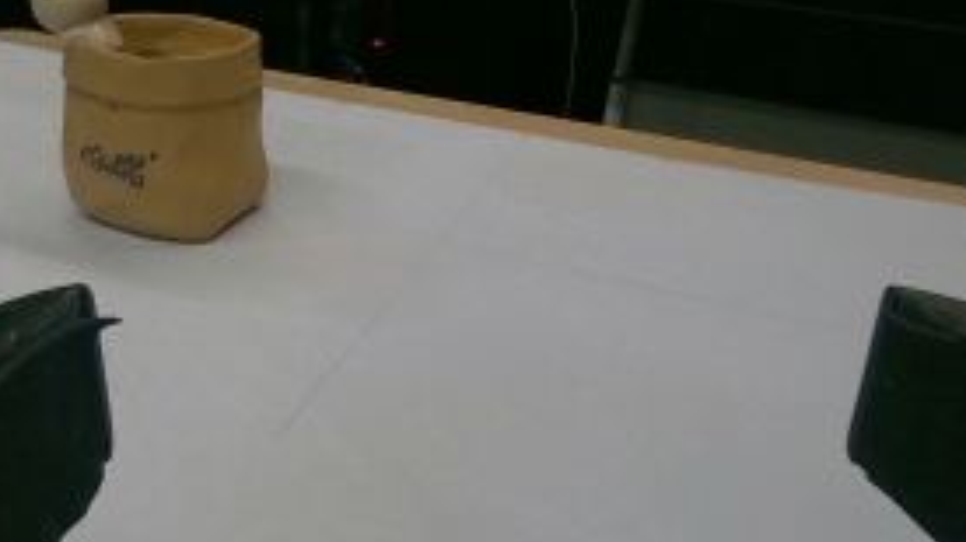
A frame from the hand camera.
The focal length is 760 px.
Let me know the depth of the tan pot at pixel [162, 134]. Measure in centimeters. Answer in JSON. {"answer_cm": 29.0}
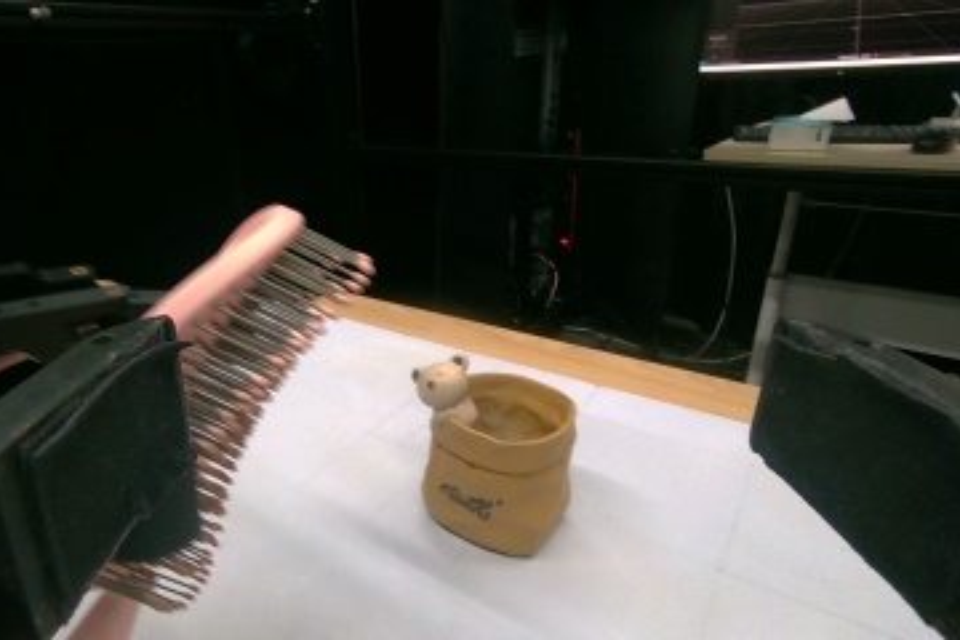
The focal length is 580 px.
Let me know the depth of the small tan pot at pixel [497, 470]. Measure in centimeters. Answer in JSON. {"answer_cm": 29.4}
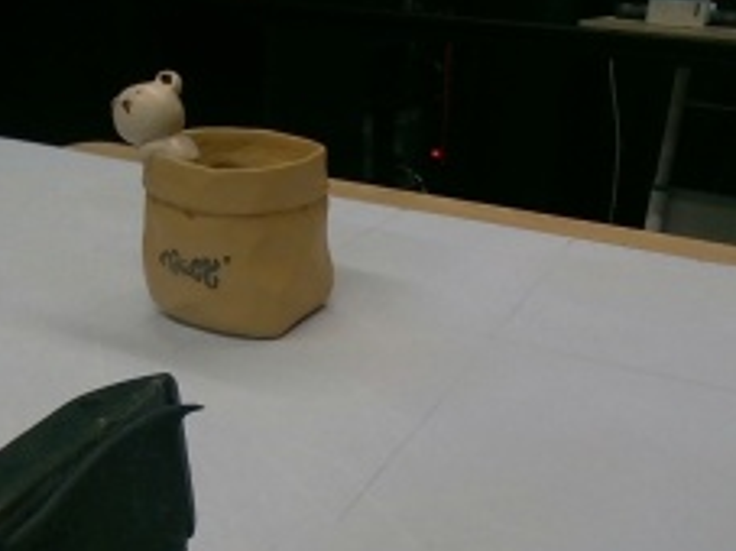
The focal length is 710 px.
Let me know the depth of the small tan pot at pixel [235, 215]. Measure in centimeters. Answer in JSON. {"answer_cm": 28.6}
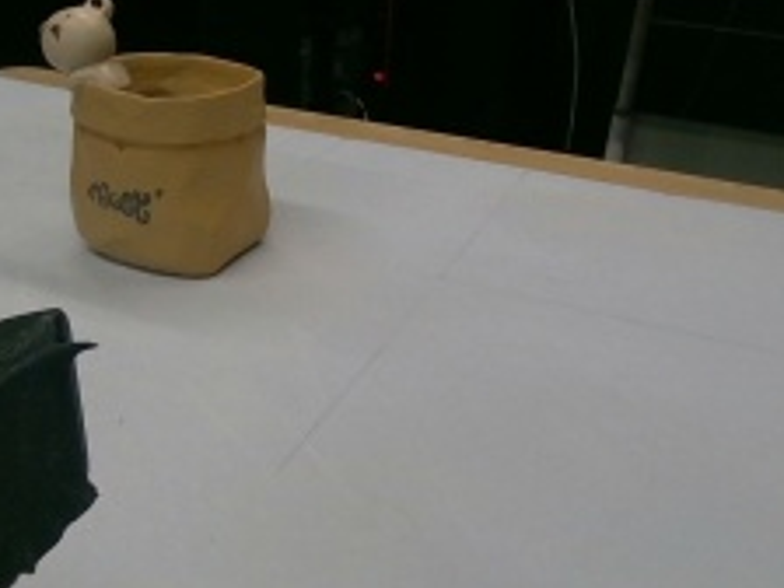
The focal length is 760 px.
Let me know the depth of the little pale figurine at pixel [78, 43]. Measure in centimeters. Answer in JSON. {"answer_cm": 28.9}
